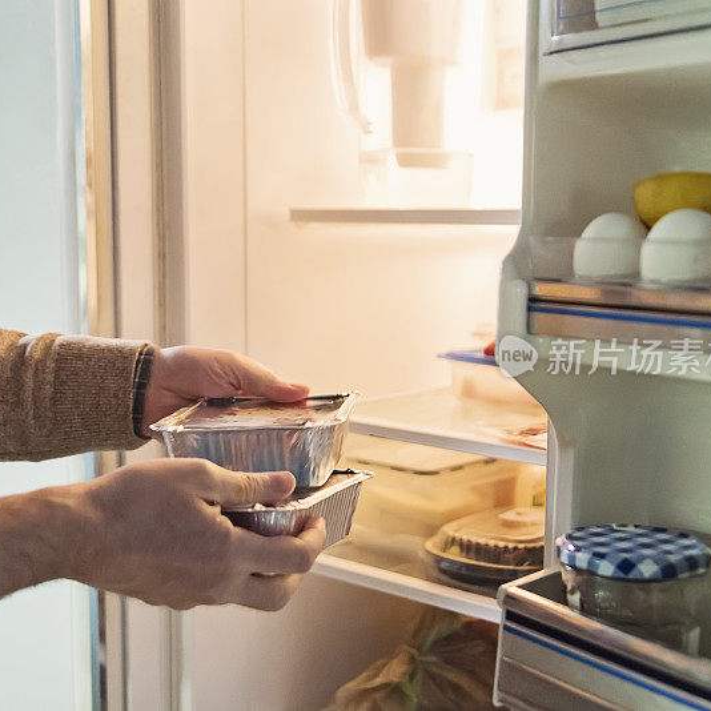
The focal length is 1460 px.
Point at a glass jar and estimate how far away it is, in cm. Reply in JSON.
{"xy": [638, 579], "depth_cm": 79.9}
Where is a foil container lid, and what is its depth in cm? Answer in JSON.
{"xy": [260, 413], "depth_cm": 89.3}
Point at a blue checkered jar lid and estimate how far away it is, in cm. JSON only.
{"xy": [634, 551], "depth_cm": 80.9}
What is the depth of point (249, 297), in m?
1.204
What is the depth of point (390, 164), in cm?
120.5
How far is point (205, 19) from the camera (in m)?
1.145
